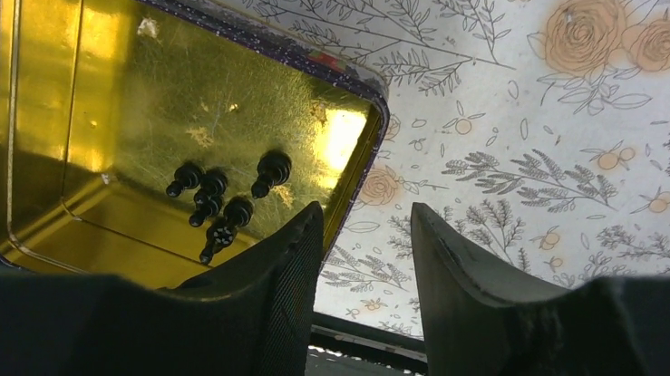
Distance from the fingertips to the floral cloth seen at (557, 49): 6 inches.
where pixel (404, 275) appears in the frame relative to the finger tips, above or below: Below.
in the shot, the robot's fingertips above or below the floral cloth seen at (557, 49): Below.
